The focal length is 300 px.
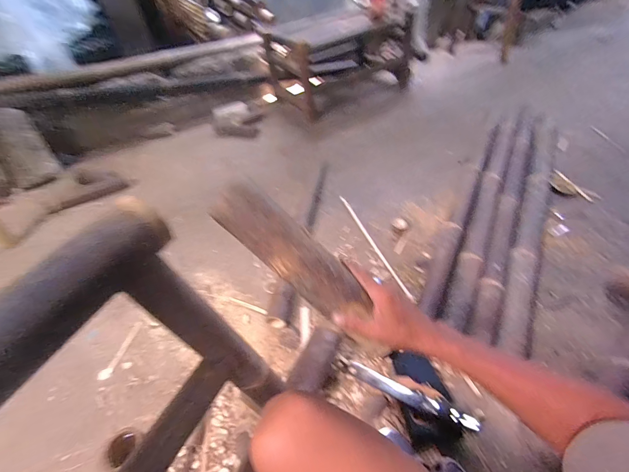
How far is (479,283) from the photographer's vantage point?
88.4 centimetres

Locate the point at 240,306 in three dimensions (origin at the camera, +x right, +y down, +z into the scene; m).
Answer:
(-0.241, 0.230, 0.982)

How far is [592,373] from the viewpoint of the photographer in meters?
0.71

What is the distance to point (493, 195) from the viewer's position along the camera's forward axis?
1156 mm

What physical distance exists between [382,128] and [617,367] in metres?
1.43

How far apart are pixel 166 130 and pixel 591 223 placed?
2248mm

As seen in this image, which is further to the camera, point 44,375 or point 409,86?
point 409,86

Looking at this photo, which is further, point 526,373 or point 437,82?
point 437,82

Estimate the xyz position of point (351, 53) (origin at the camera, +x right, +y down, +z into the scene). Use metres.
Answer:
(0.269, -1.306, 2.170)

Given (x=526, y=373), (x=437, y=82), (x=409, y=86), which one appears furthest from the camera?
(x=437, y=82)

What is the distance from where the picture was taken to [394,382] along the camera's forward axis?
75.7cm

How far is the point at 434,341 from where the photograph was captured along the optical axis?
396mm

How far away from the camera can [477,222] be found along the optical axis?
105.6 cm

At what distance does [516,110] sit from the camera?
1.61 meters

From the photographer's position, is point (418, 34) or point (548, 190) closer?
point (548, 190)

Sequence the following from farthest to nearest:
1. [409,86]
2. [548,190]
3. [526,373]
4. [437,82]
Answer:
[437,82] > [409,86] > [548,190] > [526,373]

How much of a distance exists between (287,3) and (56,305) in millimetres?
2626

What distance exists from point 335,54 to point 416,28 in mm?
648

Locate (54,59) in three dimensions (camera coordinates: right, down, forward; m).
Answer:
(-1.619, -1.098, 1.882)

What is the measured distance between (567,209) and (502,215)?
277 millimetres

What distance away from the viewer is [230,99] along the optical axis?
2.02m

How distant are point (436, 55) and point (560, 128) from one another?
130.0cm

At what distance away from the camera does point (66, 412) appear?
0.81 meters
